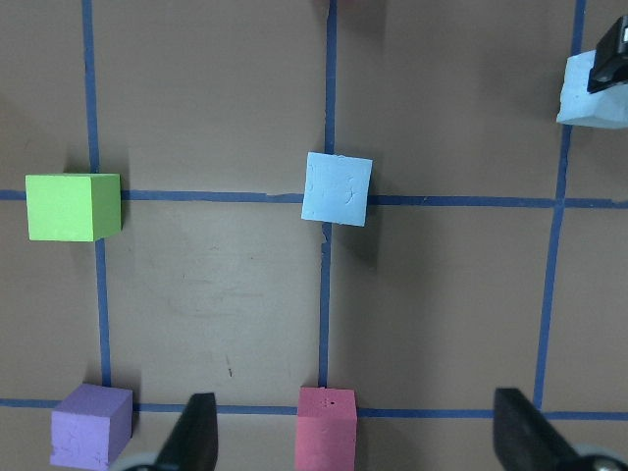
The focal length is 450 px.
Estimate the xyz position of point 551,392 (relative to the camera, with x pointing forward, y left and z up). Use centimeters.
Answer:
(50.4, -26.1, -17.2)

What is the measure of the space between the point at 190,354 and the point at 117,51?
322 millimetres

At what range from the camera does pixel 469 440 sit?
514 millimetres

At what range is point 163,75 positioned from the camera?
17.78 inches

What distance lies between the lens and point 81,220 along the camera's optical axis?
42.5 cm

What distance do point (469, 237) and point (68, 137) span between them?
0.425 m

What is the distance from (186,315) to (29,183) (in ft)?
0.645

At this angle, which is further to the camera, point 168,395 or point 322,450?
point 168,395

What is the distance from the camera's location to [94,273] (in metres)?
0.485

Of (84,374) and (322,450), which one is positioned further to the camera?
(84,374)

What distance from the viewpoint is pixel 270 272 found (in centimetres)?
48.4

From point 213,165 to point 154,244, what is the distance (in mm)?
105

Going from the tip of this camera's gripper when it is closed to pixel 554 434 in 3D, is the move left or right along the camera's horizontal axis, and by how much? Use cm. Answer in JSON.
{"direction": "right", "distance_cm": 4.9}

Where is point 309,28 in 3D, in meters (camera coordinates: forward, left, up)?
(0.444, 0.007, 0.203)

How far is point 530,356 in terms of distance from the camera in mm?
497

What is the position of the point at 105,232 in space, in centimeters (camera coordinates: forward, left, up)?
(44.8, 20.8, 0.5)

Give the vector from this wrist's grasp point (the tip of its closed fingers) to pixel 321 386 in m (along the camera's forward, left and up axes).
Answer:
(0.344, 0.007, -0.108)

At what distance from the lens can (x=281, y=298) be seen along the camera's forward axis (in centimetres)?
48.8

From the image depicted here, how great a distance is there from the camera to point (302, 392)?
1.608ft

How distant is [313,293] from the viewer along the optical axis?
48.7cm

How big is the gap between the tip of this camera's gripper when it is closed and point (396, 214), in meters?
0.331

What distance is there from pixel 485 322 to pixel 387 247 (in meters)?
0.135

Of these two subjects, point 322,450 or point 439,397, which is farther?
point 439,397

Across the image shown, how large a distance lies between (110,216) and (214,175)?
0.110m

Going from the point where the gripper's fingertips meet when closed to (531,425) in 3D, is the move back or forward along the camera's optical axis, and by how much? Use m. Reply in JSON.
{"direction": "back", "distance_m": 0.040}
